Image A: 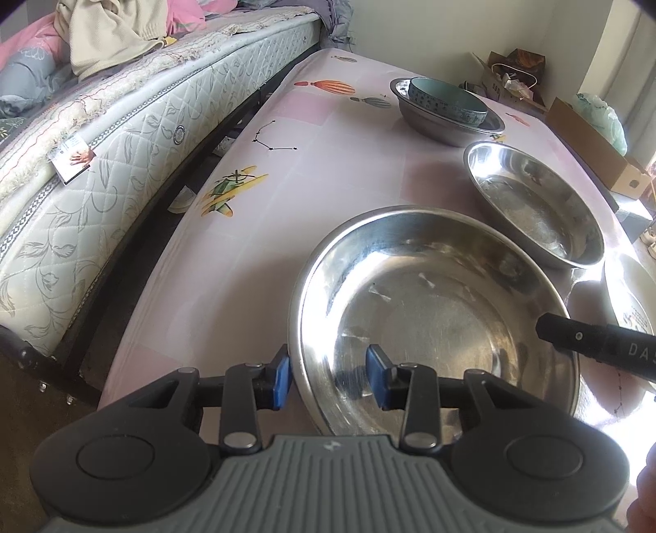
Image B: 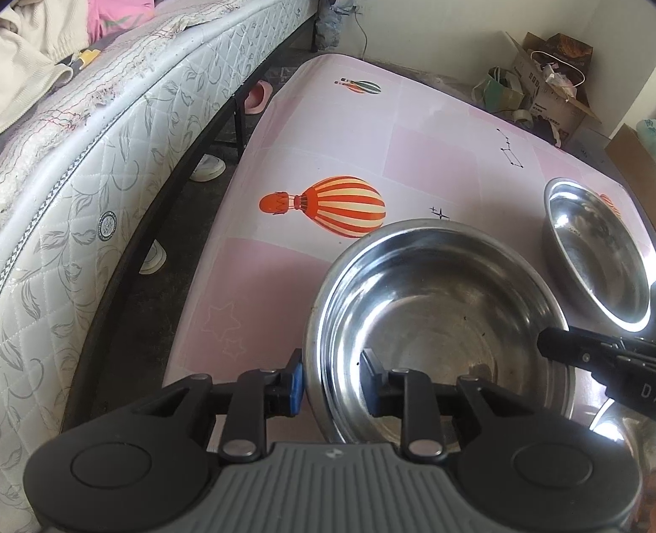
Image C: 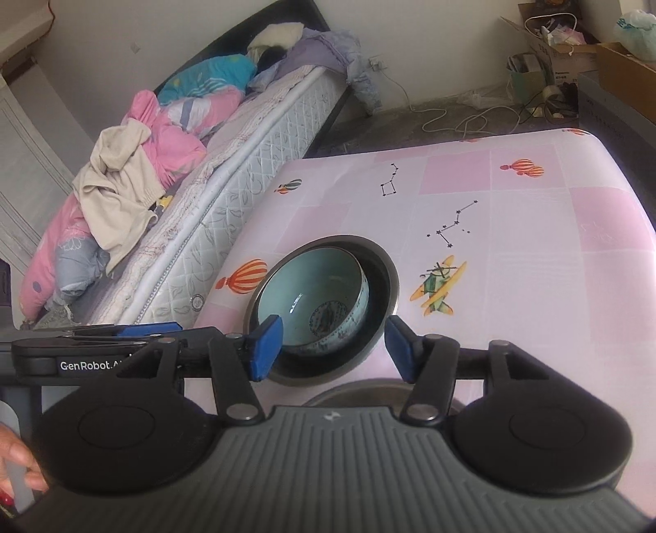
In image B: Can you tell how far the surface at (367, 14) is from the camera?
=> Roughly 119.7 cm
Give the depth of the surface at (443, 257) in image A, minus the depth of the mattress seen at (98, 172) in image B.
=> -11.4 cm
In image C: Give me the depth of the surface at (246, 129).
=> Roughly 88.9 cm
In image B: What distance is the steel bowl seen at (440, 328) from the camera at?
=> Roughly 18.4 cm
